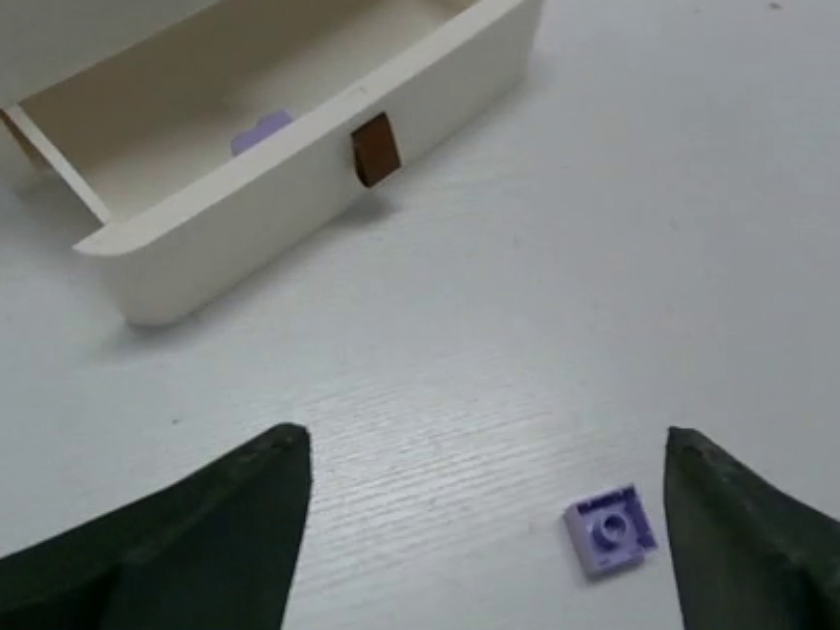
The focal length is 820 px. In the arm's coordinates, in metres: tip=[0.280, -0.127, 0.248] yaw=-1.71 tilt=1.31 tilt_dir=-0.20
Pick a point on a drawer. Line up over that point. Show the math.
Drawer: at (406, 21)
Spot straight below the gripper: (403, 603)
Gap right in the image ≈ -0.017 m
Gap up in the image ≈ 0.323 m
Image right, in the arm's axes = (cos(yaw), sin(yaw)) = (cos(-1.71), sin(-1.71)) = (-0.139, -0.990)
Image up, in the arm's axes = (-sin(yaw), cos(yaw)) = (0.990, -0.139)
Move = gap right × image right + gap up × image up = -0.017 × (-0.139, -0.990) + 0.323 × (0.990, -0.139) = (0.322, -0.028) m
Goal = tip + move = (0.280, -0.127) + (0.322, -0.028) = (0.602, -0.155) m
Distance to move = √(0.322² + (-0.028)²) = 0.323 m
Lined up to begin with (within 0.02 m)? 0.323 ≥ 0.02, so no
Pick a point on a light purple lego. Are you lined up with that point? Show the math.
Light purple lego: at (608, 527)
Spot straight below the gripper: (403, 603)
Gap right in the image ≈ 0.093 m
Gap up in the image ≈ 0.035 m
Image right, in the arm's axes = (cos(yaw), sin(yaw)) = (cos(-1.71), sin(-1.71)) = (-0.139, -0.990)
Image up, in the arm's axes = (-sin(yaw), cos(yaw)) = (0.990, -0.139)
Move = gap right × image right + gap up × image up = 0.093 × (-0.139, -0.990) + 0.035 × (0.990, -0.139) = (0.022, -0.097) m
Goal = tip + move = (0.280, -0.127) + (0.022, -0.097) = (0.302, -0.224) m
Distance to move = √(0.022² + (-0.097)²) = 0.099 m
Lined up (within 0.02 m)? 0.099 ≥ 0.02, so no
